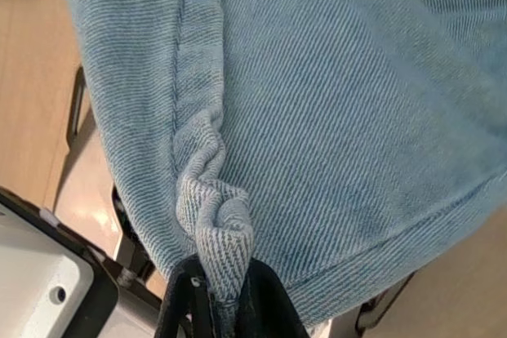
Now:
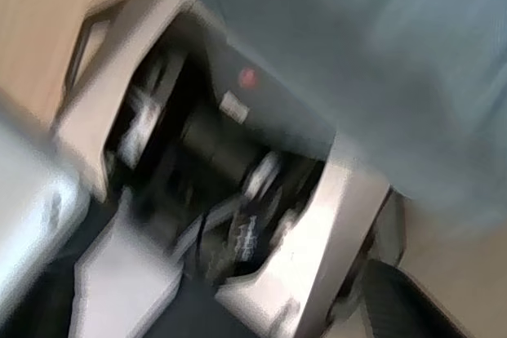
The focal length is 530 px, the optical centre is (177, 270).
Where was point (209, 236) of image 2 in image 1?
hidden
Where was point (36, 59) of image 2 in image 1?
[37, 114]
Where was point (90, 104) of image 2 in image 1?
[92, 155]
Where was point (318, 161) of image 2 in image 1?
hidden
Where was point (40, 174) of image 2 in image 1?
[44, 266]
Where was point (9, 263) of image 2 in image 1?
out of view
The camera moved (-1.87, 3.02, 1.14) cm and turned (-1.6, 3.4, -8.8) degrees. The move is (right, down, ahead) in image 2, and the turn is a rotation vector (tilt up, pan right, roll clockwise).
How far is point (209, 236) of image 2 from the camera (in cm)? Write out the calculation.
Same point in image 1: hidden, so can't triangulate
Depth ≈ 82.2 cm
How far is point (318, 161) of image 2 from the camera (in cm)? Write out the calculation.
Same point in image 1: hidden, so can't triangulate
Depth ≈ 74.3 cm
